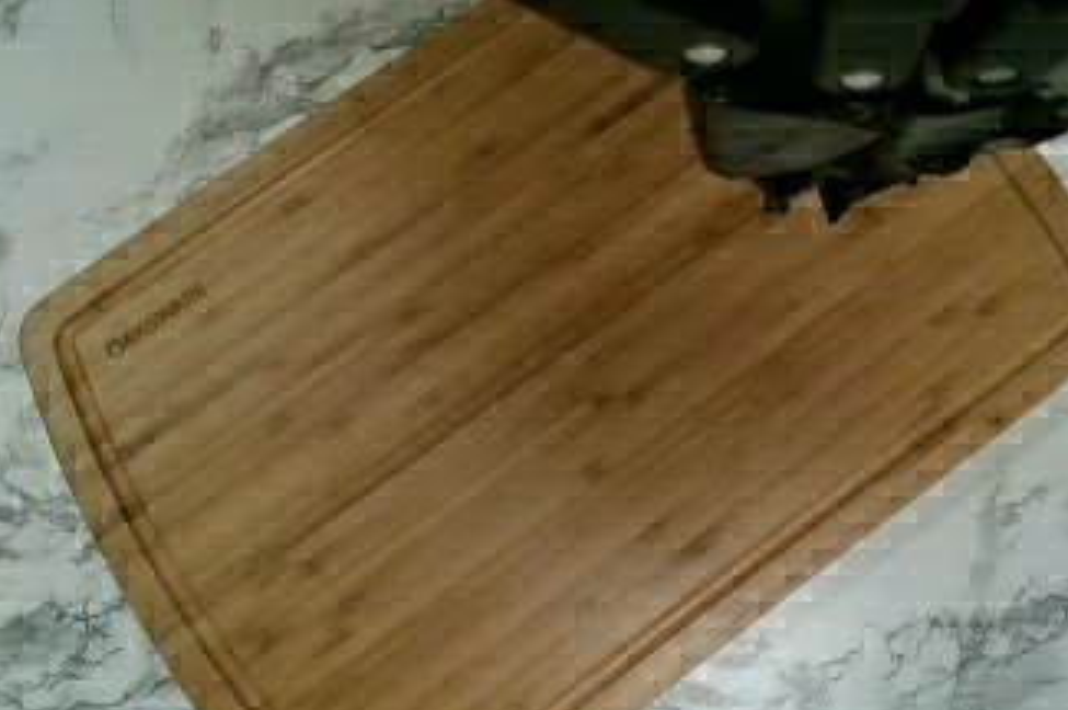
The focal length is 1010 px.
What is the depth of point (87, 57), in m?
0.49
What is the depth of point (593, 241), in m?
0.44
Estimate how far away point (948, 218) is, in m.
0.44
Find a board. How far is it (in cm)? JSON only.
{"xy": [543, 455], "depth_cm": 42.5}
